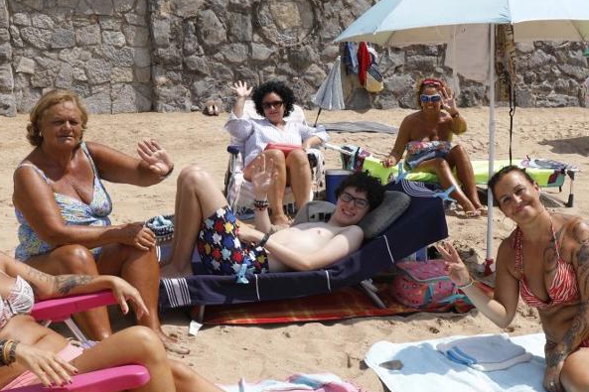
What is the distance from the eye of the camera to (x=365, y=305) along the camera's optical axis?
16.0ft

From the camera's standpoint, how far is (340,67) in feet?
39.3

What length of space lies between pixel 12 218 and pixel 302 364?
11.5 feet

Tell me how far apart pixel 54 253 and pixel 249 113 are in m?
3.18

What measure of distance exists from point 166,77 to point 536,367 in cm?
913

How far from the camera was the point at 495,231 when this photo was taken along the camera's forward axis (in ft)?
21.0

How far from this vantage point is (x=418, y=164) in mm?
7220

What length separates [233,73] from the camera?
12.3m

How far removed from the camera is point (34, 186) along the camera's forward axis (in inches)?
160

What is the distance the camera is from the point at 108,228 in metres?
4.06

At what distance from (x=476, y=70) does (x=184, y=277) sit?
2244mm

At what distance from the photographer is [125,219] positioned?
6.79 m

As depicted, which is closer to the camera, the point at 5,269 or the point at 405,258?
the point at 5,269

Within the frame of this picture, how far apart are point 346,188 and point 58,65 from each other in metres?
8.12

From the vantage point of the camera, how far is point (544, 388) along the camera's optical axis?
3.62m

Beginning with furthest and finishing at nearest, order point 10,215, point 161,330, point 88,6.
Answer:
point 88,6 → point 10,215 → point 161,330

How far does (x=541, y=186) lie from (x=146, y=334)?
205 inches

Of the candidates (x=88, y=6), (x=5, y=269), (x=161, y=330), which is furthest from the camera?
(x=88, y=6)

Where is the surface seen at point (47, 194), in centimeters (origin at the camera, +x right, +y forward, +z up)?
(-118, 408, 0)

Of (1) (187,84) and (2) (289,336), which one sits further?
(1) (187,84)

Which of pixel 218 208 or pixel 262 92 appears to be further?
pixel 262 92

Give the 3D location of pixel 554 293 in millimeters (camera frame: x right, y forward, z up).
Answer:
(1150, 3574, -429)

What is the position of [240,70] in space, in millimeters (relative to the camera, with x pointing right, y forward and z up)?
(-766, 12291, 1810)
